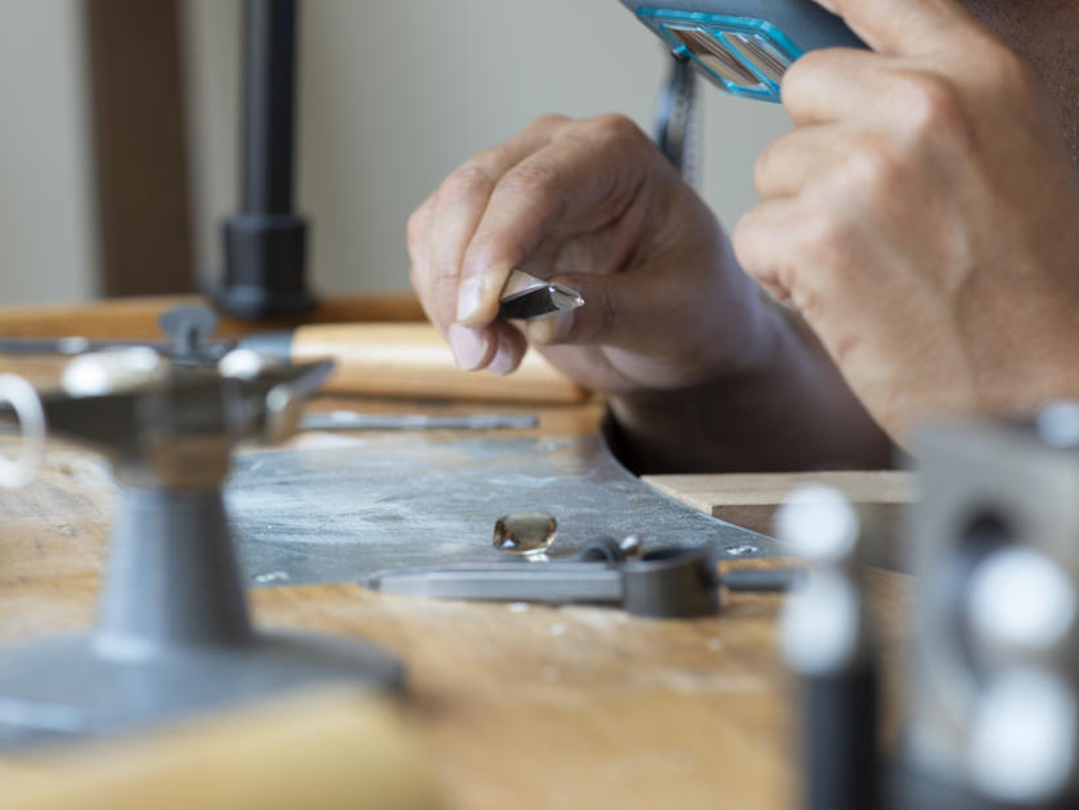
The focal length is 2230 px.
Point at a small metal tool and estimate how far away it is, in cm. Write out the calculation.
Location: (589, 583)
Endpoints: (364, 583), (790, 579)
Size in the image = sqrt((790 - 364)**2 + (583 - 579)**2) = 426 px
Physical size ~ 13.5 cm
Distance from the camera = focal length * physical size / size in the image = 2230 * 13.5 / 426 = 70.7 cm
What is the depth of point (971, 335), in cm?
79.8
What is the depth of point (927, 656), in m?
0.551
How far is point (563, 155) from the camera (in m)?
1.015
